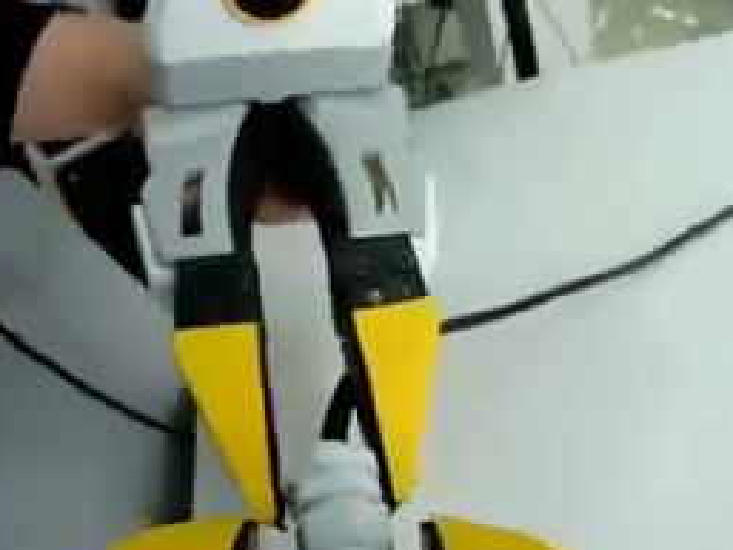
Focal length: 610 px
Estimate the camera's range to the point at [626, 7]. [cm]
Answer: Roughly 336.1 centimeters.
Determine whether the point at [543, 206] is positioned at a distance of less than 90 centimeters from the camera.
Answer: Yes.
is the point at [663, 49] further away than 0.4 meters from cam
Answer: Yes.
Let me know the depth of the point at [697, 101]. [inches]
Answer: Roughly 18.7 inches.
